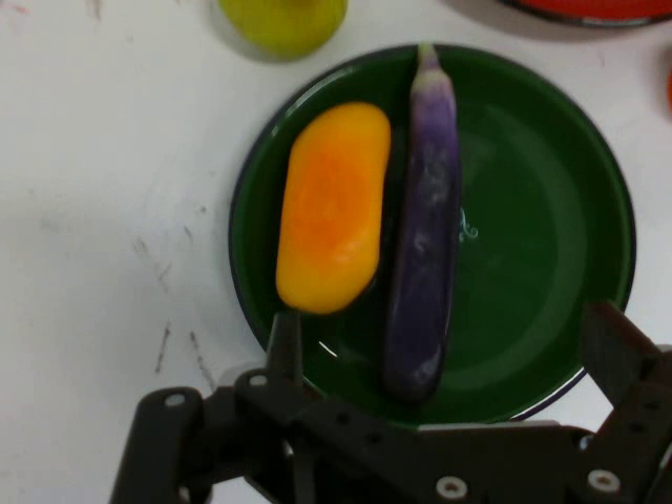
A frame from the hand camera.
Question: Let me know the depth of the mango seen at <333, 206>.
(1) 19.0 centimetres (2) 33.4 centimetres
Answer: 2

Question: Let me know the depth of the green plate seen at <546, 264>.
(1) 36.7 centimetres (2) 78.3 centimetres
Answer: 1

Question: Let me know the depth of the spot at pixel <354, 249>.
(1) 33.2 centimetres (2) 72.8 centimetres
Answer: 1

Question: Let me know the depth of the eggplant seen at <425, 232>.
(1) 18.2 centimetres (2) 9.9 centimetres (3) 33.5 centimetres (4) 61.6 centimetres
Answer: 3

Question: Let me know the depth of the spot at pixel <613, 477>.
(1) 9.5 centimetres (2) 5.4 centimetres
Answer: 1

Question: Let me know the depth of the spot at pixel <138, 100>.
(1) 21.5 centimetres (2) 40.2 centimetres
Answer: 2

